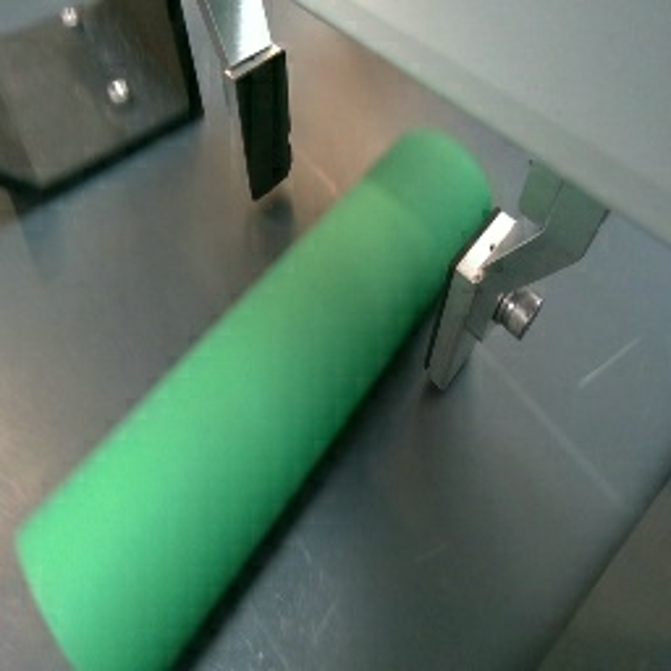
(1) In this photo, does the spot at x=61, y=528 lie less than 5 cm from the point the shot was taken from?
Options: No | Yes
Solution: No
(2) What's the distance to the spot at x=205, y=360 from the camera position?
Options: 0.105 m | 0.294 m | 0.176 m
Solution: 0.105 m
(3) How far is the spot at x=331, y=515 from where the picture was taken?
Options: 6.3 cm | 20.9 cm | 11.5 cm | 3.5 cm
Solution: 11.5 cm
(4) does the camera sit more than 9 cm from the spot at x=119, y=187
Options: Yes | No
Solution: Yes
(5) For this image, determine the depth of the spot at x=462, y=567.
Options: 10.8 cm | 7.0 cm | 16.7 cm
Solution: 10.8 cm
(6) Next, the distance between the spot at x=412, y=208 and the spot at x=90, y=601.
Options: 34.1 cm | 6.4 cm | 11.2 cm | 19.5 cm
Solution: 11.2 cm
